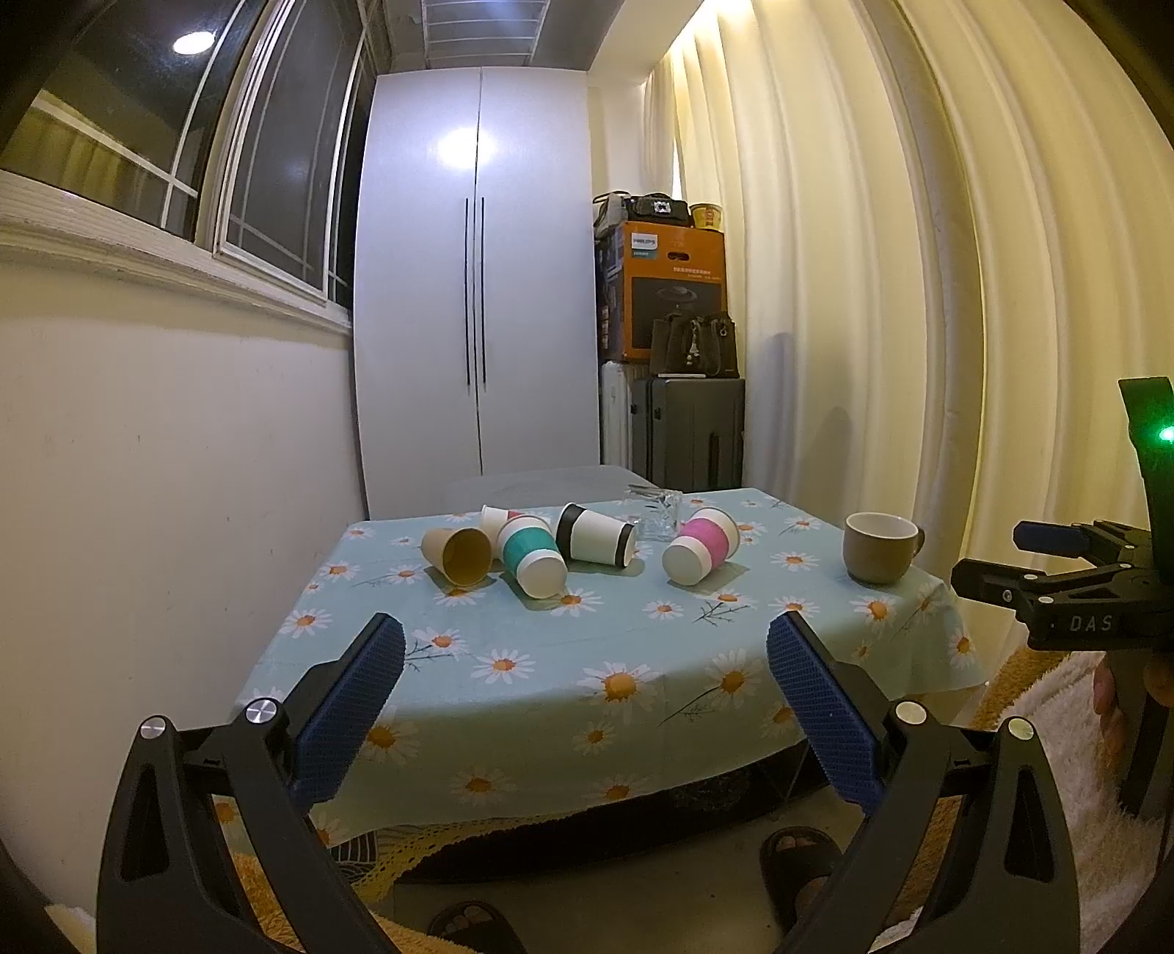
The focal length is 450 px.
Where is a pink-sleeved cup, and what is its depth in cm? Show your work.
Pixel: (706, 541)
Opposite edges: (682, 525), (716, 567)
Span in the image = √((716 − 682)² + (567 − 525)²) = 54 px
Physical span ≈ 6.4 cm
Distance from the camera = focal length × physical span / span in the image = 450 × 6.4 / 54 = 53.3 cm
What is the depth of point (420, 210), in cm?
150.7
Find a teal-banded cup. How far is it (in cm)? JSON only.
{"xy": [527, 544], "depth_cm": 50.9}
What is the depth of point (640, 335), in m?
1.59
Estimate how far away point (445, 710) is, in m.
0.32
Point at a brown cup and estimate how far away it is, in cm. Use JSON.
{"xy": [882, 544], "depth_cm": 44.8}
